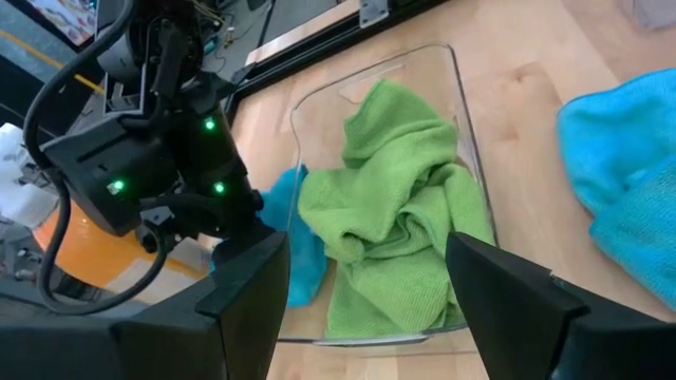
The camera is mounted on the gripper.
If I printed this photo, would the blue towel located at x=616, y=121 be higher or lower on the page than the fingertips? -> The blue towel located at x=616, y=121 is higher in the photo.
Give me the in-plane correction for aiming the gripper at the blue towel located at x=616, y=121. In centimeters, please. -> Move 20.8cm to the right and 1.7cm up.
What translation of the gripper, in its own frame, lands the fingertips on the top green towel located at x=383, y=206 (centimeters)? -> Measured from the fingertips in the gripper frame, the top green towel located at x=383, y=206 lies 2.3cm to the right, 4.8cm down and 15.8cm forward.
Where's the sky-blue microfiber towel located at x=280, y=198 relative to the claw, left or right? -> Going by the photo, left.
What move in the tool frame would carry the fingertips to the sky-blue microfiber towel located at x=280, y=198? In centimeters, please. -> Go 8.0cm to the left, 8.3cm down and 26.6cm forward.
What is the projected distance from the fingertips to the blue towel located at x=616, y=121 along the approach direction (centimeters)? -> Still 17.6cm.
